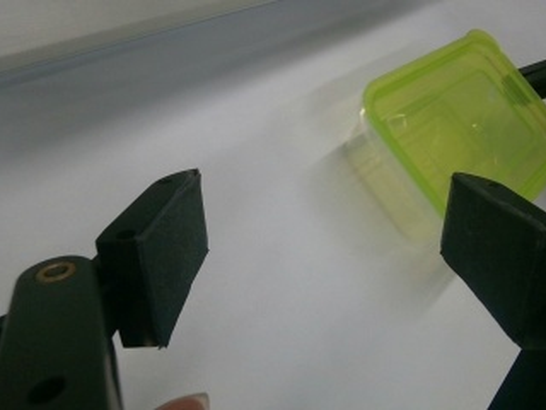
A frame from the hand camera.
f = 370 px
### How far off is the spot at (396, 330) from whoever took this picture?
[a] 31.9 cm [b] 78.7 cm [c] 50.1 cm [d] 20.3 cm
d

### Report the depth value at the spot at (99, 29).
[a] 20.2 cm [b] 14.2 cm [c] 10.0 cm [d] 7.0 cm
a

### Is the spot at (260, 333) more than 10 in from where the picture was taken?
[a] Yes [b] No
b

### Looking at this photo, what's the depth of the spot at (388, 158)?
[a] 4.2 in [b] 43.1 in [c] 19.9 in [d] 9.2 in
d

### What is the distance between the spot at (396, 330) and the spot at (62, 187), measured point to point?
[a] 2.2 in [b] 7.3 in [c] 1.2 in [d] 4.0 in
b

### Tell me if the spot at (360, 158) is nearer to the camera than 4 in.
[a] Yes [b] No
b

